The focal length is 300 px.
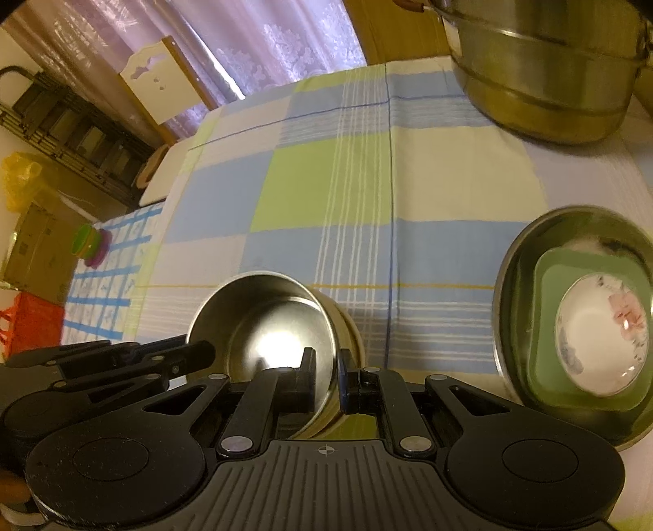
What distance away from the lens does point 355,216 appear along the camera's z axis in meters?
0.330

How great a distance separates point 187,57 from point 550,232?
1.425m

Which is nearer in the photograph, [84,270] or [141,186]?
[84,270]

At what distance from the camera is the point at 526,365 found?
0.199 meters

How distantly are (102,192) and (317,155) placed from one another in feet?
6.165

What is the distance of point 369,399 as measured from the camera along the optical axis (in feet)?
0.308

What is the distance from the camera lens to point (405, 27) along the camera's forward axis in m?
0.361

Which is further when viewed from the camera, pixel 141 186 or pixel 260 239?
pixel 141 186

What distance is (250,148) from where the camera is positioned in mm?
452

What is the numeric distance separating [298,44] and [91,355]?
1.499m

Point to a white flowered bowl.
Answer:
(600, 343)

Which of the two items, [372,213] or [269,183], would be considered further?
[269,183]

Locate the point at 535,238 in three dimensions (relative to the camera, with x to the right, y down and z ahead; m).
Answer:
(0.182, -0.038, 0.216)

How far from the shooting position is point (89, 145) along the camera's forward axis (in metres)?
1.436

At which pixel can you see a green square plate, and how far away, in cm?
(547, 323), 20.9 cm

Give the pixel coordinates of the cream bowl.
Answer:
(351, 335)

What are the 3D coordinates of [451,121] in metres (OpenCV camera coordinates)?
(0.166, -0.209, 0.333)

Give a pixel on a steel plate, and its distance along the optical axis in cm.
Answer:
(514, 311), 21.1 cm

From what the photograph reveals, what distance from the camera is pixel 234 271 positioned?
360 millimetres

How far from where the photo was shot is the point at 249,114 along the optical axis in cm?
50.2

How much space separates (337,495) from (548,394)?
23.6 centimetres
